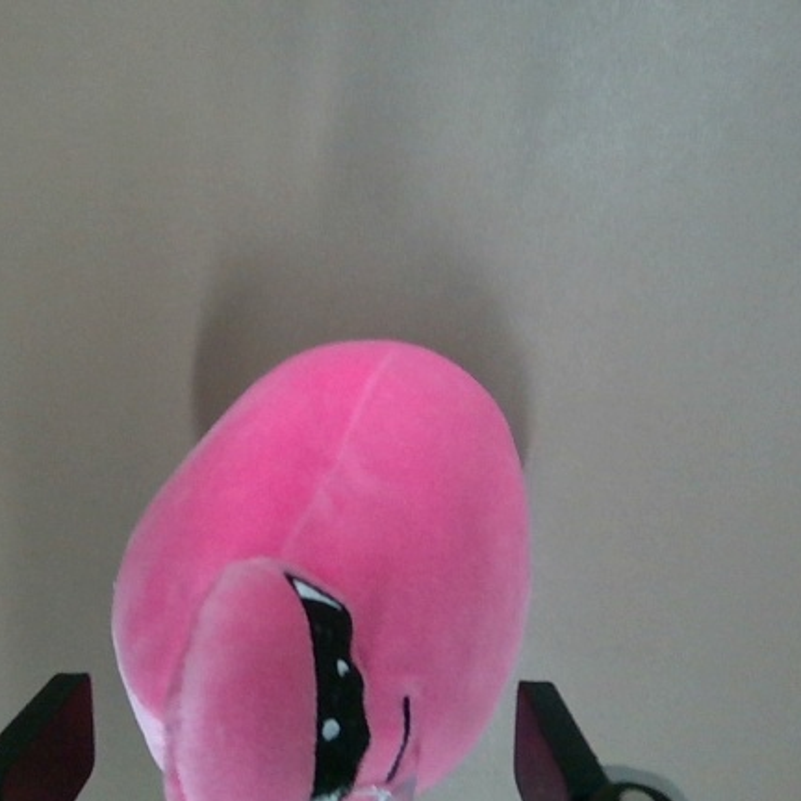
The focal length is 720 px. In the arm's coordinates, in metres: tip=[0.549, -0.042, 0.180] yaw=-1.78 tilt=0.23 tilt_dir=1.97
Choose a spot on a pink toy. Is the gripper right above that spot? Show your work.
Pink toy: pixel (321, 588)
Spot straight below the gripper: (305, 724)
Offset right in the picture ≈ 0.002 m
Offset up in the picture ≈ 0.029 m
Picture right, in the arm's axes = (cos(yaw), sin(yaw)) = (cos(-1.78), sin(-1.78)) = (-0.208, -0.978)
Picture up, in the arm's axes = (-sin(yaw), cos(yaw)) = (0.978, -0.208)
Move = offset right × picture right + offset up × picture up = 0.002 × (-0.208, -0.978) + 0.029 × (0.978, -0.208) = (0.028, -0.008) m
Target = tip + move = (0.549, -0.042) + (0.028, -0.008) = (0.577, -0.050) m
Length of the move = √(0.028² + (-0.008)²) = 0.029 m
Lined up (within 0.02 m)? 0.029 ≥ 0.02, so no
